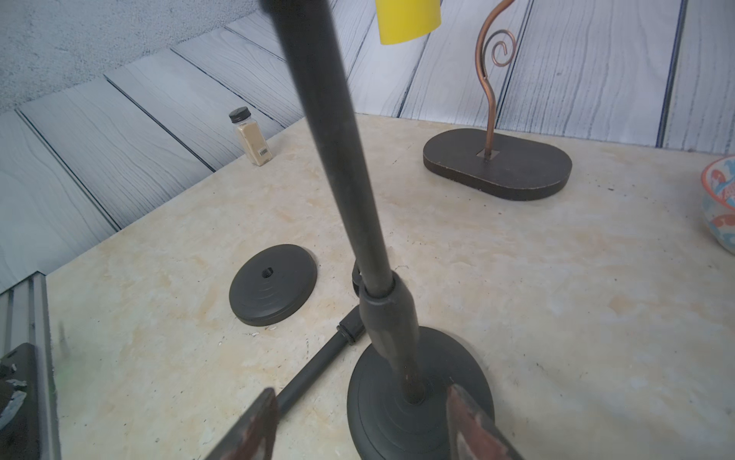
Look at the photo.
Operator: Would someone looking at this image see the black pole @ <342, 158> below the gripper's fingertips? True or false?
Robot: False.
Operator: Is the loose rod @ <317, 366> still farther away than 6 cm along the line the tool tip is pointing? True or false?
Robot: True.
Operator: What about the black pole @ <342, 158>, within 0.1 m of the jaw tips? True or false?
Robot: True.
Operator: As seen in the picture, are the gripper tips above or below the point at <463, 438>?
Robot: Above.
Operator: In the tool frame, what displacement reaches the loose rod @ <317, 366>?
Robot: 43 mm to the left; 109 mm down; 101 mm forward.
